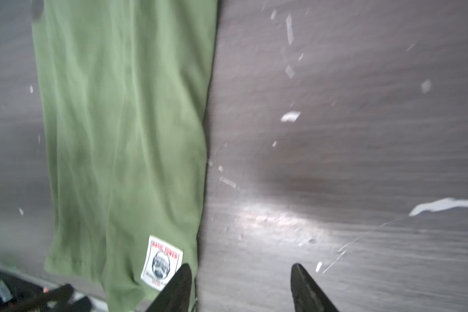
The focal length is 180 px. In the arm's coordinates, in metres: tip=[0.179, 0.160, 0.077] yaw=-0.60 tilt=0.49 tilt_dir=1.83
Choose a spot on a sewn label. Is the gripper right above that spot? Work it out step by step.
Sewn label: pixel (163, 263)
Where the gripper would land: (271, 217)
Error right in the picture ≈ -0.115 m
Error up in the picture ≈ -0.063 m
Picture right, in the arm's axes = (cos(yaw), sin(yaw)) = (cos(-0.60), sin(-0.60)) = (0.825, -0.565)
Picture up, in the arm's axes = (-sin(yaw), cos(yaw)) = (0.565, 0.825)
Move = error right · picture right + error up · picture up = -0.115 · (0.825, -0.565) + (-0.063) · (0.565, 0.825) = (-0.130, 0.013) m
New position = tip + move = (0.179, 0.160) + (-0.130, 0.013) = (0.049, 0.173) m
Distance to move = √((-0.130)² + 0.013²) = 0.131 m
Lined up (within 0.02 m)? 0.131 ≥ 0.02, so no
